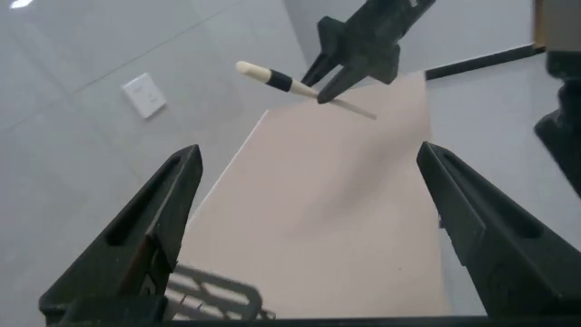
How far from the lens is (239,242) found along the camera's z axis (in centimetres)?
62.6

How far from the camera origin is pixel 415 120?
73.3 centimetres

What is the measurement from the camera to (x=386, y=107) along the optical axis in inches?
33.03

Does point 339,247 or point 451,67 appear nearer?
point 339,247

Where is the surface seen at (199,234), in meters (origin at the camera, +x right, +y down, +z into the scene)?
(-0.216, 0.158, 0.707)

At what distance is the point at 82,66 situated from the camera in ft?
1.870

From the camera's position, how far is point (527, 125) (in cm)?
174.7

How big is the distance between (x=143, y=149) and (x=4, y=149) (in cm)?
24.2

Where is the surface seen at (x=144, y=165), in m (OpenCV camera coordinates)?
(-0.330, -0.008, 0.672)

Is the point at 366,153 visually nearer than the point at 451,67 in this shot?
Yes

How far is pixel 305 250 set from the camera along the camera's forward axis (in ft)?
1.761

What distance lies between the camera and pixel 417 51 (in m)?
2.187

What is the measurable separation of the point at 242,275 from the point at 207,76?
60.4 cm

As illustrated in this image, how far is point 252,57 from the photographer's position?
1.127 m

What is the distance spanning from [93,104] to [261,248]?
443mm

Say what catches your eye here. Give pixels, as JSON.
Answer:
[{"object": "rack", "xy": [214, 296]}]

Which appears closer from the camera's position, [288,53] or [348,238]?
[348,238]

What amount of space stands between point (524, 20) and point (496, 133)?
3.007 ft
